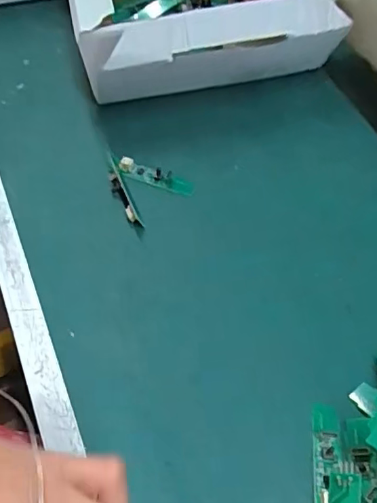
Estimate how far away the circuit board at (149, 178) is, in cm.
36.7
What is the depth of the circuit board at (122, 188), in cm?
35.8
